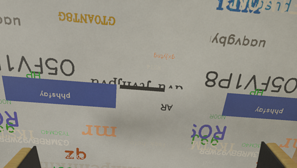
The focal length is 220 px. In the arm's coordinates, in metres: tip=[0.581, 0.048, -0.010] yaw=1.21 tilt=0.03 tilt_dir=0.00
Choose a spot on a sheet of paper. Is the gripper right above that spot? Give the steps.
Sheet of paper: at (147, 82)
Spot straight below the gripper: (147, 121)
Error right in the picture ≈ 0.000 m
Error up in the picture ≈ 0.023 m
Picture right, in the arm's axes = (cos(yaw), sin(yaw)) = (cos(1.21), sin(1.21)) = (0.353, 0.936)
Picture up, in the arm's axes = (-sin(yaw), cos(yaw)) = (-0.936, 0.353)
Move = error right × picture right + error up × picture up = 0.000 × (0.353, 0.936) + 0.023 × (-0.936, 0.353) = (-0.022, 0.008) m
Goal = tip + move = (0.581, 0.048) + (-0.022, 0.008) = (0.559, 0.056) m
Length of the move = √((-0.022)² + 0.008²) = 0.023 m
Lined up (within 0.02 m)? 0.023 ≥ 0.02, so no
